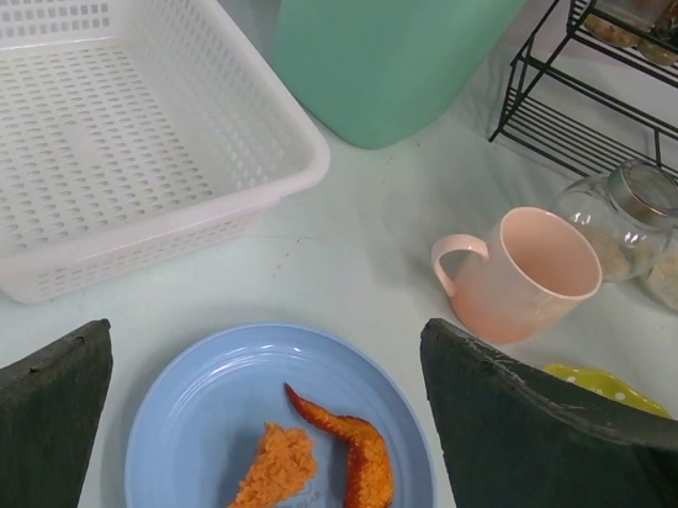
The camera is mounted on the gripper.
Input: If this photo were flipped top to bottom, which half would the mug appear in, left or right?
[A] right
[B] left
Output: A
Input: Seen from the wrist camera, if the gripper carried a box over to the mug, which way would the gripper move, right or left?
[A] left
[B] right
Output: B
